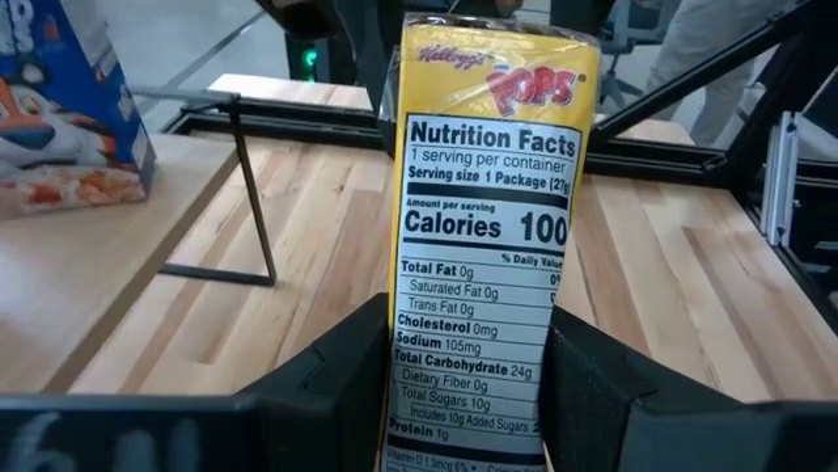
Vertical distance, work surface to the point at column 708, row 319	0.0 cm
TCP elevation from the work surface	22.0 cm
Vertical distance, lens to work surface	30.9 cm
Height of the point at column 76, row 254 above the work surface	14.9 cm
